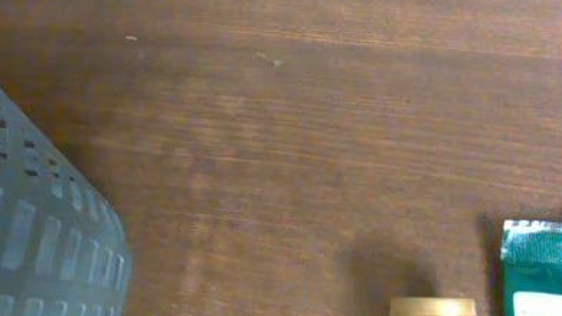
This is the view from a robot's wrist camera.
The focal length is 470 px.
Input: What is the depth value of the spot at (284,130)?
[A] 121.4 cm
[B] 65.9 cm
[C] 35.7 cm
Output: C
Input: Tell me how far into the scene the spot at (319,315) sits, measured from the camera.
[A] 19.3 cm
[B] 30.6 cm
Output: B
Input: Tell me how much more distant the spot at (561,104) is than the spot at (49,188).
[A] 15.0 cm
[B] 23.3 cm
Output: A
